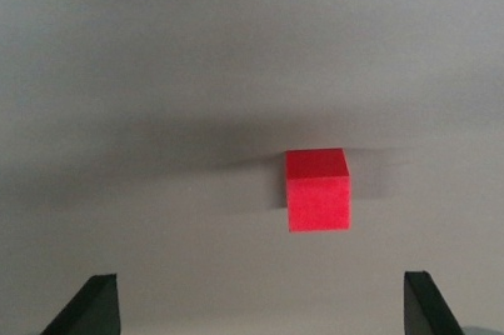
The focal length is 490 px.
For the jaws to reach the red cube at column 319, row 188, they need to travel 1.0in right, 0.1in up and 4.0in forward.
